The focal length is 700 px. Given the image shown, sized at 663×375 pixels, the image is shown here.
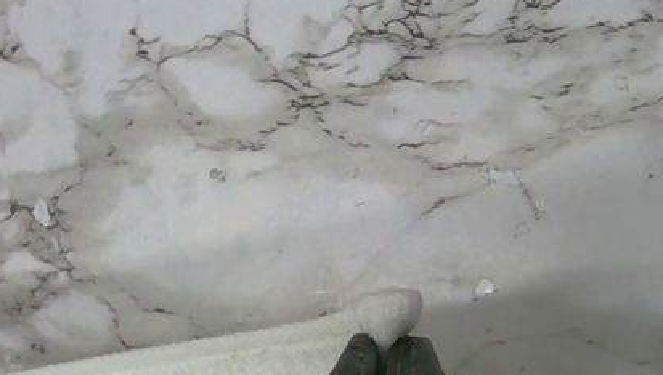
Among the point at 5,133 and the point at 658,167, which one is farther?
the point at 5,133

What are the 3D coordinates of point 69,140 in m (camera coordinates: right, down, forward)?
(-0.103, -0.018, 0.297)

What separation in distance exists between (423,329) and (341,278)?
33mm

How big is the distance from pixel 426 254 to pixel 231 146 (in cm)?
8.4

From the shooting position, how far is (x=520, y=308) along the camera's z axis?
19.7 centimetres

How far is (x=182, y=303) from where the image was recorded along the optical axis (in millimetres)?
260

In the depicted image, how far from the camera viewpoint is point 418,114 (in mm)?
221

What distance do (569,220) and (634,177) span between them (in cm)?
2.2

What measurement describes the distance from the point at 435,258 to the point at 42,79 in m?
0.189

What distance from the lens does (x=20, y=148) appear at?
31.1 centimetres

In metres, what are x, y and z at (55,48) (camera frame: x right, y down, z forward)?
(-0.110, -0.055, 0.306)

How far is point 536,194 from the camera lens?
0.198m

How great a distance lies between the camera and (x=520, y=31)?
0.206m

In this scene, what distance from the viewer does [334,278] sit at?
0.230 metres

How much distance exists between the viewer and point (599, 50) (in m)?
0.194

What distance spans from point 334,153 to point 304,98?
0.023 m

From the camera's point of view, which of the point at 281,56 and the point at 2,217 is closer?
the point at 281,56

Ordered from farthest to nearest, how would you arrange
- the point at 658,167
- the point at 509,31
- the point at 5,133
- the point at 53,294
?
1. the point at 5,133
2. the point at 53,294
3. the point at 509,31
4. the point at 658,167

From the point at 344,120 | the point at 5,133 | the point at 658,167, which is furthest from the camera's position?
the point at 5,133

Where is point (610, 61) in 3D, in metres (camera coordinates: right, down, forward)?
(0.079, -0.036, 0.192)

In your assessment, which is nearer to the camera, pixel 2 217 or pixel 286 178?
pixel 286 178

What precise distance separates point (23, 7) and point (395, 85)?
17.9 centimetres

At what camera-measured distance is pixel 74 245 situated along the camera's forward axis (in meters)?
0.290
